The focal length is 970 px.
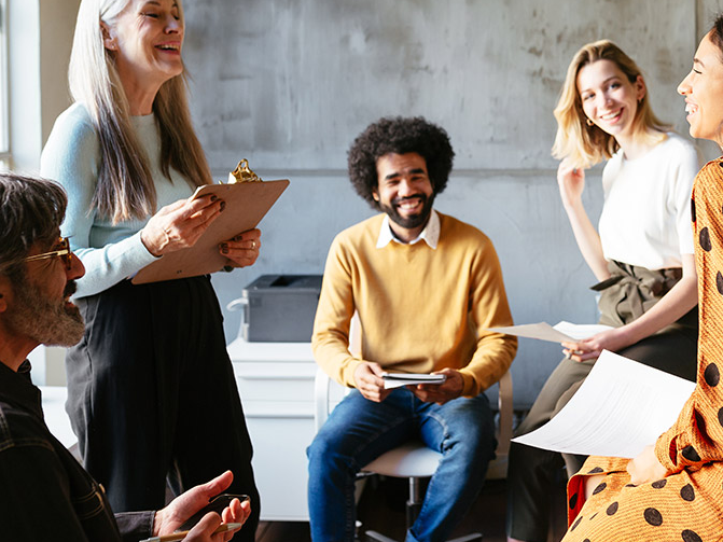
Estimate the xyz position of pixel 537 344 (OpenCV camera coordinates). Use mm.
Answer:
(725, 303, 3969)

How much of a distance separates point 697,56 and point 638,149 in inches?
49.9

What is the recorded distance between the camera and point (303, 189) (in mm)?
4027

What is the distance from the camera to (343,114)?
3972 mm

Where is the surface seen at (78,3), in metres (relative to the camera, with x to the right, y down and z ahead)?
(-1.11, -1.04, 3.80)

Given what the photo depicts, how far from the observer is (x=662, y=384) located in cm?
199

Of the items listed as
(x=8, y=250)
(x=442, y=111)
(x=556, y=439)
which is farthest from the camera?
(x=442, y=111)

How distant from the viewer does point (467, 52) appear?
12.7ft

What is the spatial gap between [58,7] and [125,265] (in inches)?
79.6

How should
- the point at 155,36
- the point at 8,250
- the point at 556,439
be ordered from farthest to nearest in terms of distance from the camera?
the point at 155,36 > the point at 556,439 > the point at 8,250

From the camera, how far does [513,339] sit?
3.08 metres

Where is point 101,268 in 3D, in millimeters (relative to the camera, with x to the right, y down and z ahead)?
(-540, -5, 2032)

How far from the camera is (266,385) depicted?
337cm

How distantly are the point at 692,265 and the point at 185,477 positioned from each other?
150 cm

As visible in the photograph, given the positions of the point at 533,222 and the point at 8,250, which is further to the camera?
the point at 533,222

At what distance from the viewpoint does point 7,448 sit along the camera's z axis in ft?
3.98

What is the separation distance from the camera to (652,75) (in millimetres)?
3802

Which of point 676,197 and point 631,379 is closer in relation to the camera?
point 631,379

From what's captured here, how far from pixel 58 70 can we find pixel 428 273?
1.66 m

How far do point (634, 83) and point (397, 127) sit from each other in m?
0.77

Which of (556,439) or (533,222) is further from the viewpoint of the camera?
(533,222)

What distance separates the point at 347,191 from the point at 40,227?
264 centimetres

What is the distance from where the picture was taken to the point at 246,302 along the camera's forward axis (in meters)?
3.65
